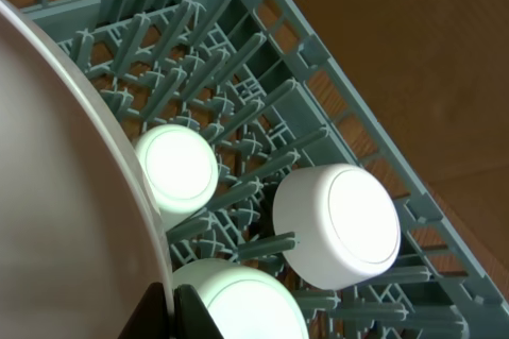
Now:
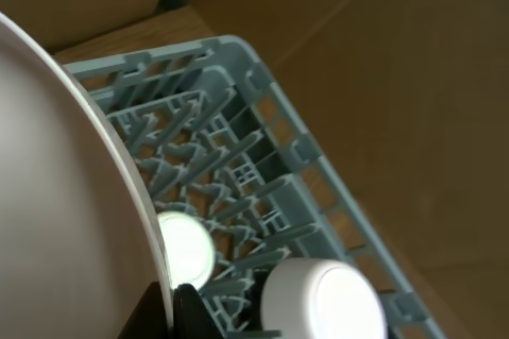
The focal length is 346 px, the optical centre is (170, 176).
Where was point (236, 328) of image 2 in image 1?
[247, 241]
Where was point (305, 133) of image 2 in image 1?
[312, 34]
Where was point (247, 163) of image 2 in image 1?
[249, 77]
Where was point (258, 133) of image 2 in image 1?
[260, 35]
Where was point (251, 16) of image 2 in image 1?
out of view
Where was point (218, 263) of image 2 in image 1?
[224, 178]
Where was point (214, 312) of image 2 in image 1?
[224, 227]
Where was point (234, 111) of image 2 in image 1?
[233, 21]
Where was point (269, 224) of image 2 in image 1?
[276, 139]
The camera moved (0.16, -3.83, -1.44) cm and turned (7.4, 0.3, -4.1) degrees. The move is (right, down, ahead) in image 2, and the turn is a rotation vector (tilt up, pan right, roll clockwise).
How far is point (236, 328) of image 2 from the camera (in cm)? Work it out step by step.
Same point in image 1: (247, 241)
Lens distortion: small
Corrected for the turn = (247, 241) rotated by (-7.4, -0.3, 4.1) degrees = (241, 294)
Parallax in y = 294 - 328 = -34 px
Pixels from centre = 294 - 176 = 118 px
Depth = (focal length · move down - pixels from centre · move ahead) / parallax = (346 · (-3.83) - 118 · (-1.44)) / (-34) = (-1325.18 - (-169.92)) / (-34) = -1155.26 / (-34) = 34.0 cm
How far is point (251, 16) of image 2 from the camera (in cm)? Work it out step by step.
Same point in image 1: out of view, so can't triangulate
Depth ≈ 47.6 cm
